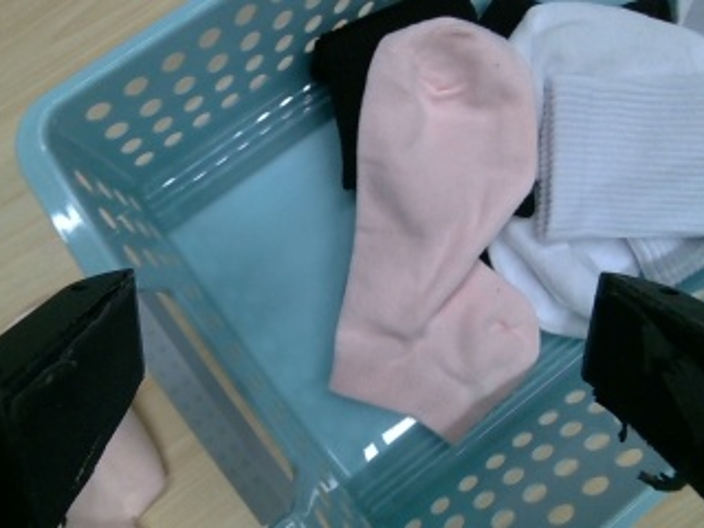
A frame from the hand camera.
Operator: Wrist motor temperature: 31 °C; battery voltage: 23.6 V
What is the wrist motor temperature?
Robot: 31 °C
Operator: What depth does the camera see the point seen at x=353, y=56 at?
Robot: 0.197 metres
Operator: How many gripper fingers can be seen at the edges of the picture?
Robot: Two gripper fingers can be seen.
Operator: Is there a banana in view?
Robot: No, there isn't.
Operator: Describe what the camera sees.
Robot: A blue-green plastic container with round holes in its sides sits on a light wood surface, with pink, white and black socks or similar fabric items inside. Another pale pink item lies outside it at the lower left. Two dark gripper fingers come in from the left and right edges.
